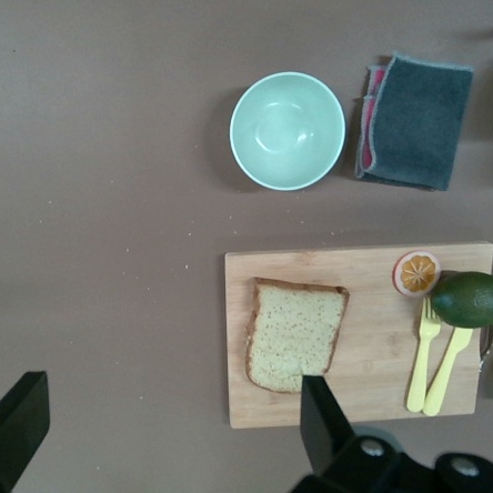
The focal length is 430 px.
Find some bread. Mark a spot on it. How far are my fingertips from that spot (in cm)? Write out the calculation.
Where the fingertips would meet: pixel (178, 384), depth ~ 16.4 cm
Bread: pixel (297, 334), depth ~ 51.8 cm
Ahead = object depth - fingertip depth = 51.8 - 16.4 = 35.4 cm
Right of the fingertips ~ 11.9 cm
Down from the fingertips ~ 6.9 cm
Distance = sqrt(ahead**2 + right**2 + down**2) = sqrt(35.4**2 + 11.9**2 + 6.9**2) = 38.0 cm
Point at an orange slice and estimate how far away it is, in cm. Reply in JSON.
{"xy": [415, 272], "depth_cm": 51.8}
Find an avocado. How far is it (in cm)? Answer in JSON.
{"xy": [472, 299], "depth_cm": 46.9}
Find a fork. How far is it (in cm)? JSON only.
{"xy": [420, 351], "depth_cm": 54.3}
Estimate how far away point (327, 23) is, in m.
0.471
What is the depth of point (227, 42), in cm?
47.2
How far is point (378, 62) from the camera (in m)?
0.481
